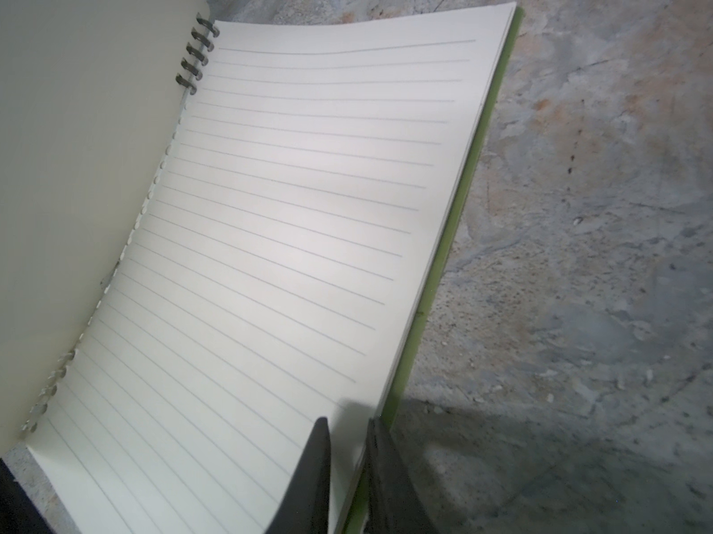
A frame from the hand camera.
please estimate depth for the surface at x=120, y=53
142 mm
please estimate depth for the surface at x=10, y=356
137 mm
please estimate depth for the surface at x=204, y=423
124 mm
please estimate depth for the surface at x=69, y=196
137 mm
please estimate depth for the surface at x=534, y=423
92 mm
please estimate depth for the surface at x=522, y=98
121 mm
